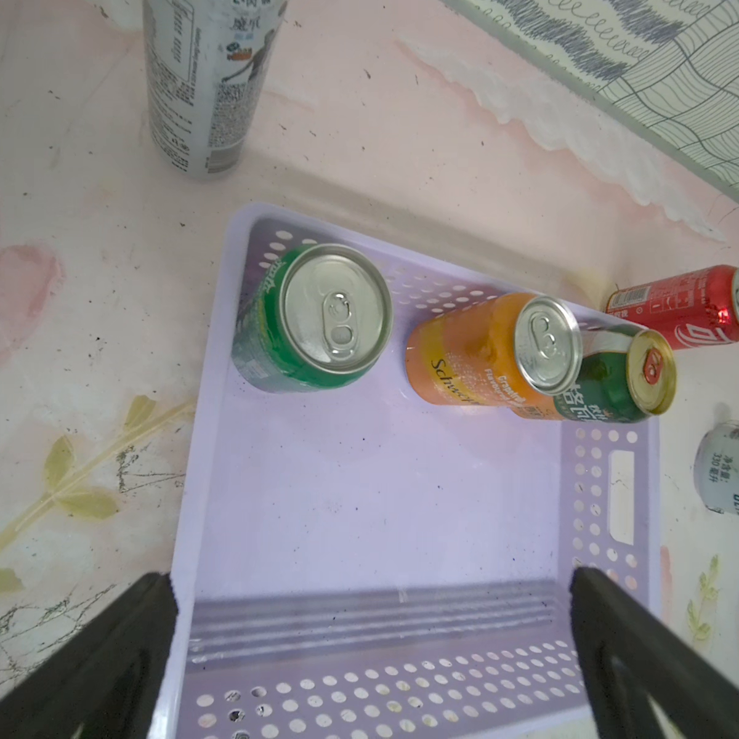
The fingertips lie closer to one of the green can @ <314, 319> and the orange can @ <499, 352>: the green can.
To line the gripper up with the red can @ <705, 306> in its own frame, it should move 28.5 centimetres to the right and 3.3 centimetres down.
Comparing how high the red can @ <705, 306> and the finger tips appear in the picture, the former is higher.
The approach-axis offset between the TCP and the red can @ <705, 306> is 27.1 centimetres.
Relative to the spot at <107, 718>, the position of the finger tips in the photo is higher.
